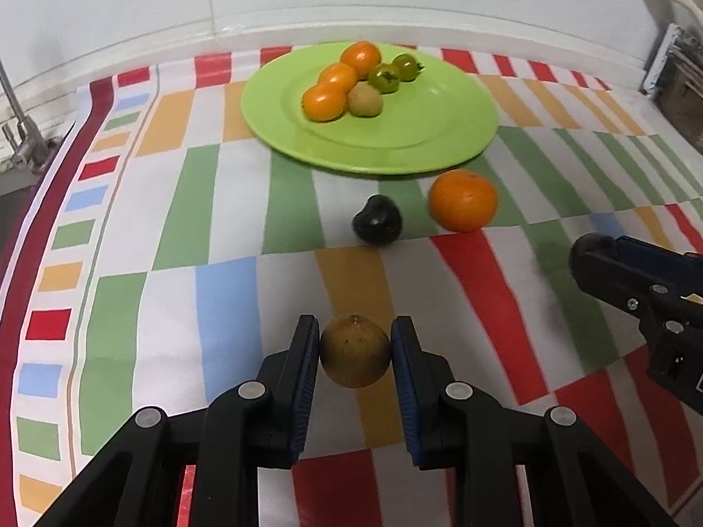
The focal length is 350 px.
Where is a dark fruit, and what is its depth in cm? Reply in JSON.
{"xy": [379, 223], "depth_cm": 18.7}
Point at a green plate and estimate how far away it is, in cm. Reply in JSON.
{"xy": [438, 120], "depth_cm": 27.6}
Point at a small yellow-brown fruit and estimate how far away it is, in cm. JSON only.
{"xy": [353, 342], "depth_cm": 10.7}
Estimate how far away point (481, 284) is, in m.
0.188
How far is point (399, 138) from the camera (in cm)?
25.8
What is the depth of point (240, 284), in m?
0.180
